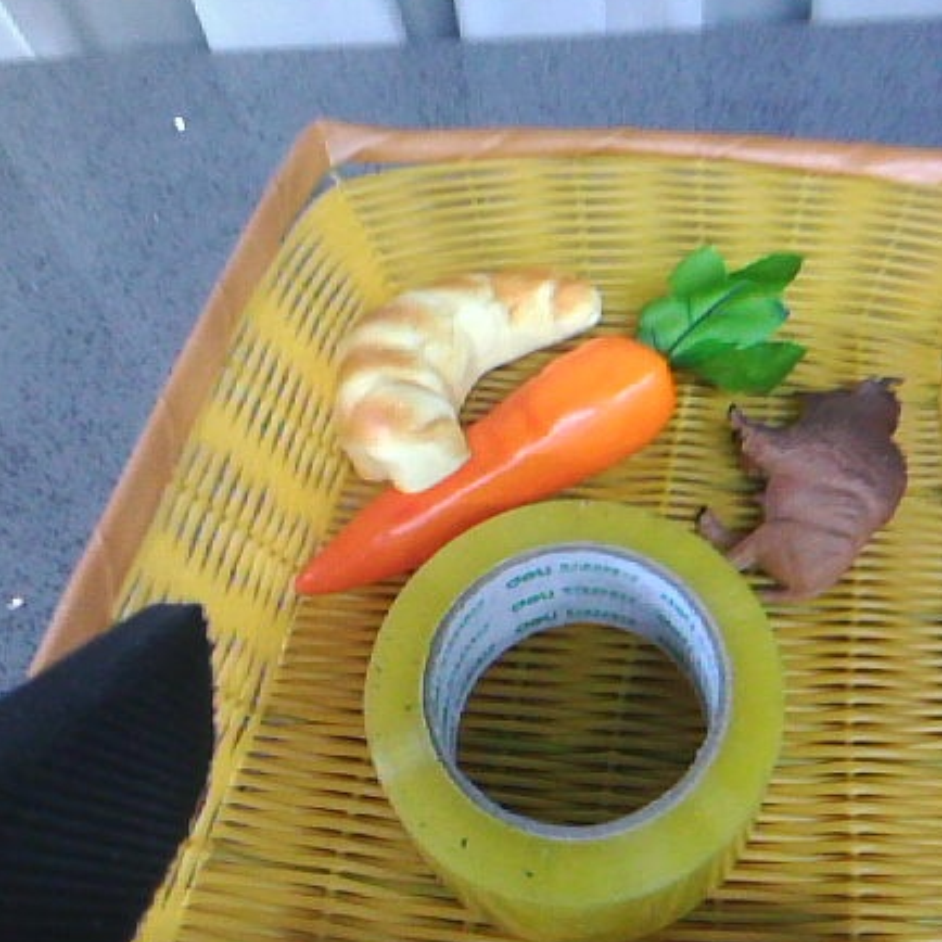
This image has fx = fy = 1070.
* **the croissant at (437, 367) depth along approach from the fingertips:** 23.8 centimeters
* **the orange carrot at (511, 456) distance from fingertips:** 23.6 centimeters
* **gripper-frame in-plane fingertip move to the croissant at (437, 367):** left 5.9 centimeters and down 3.4 centimeters
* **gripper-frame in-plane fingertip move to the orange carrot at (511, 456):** left 3.4 centimeters and down 6.0 centimeters
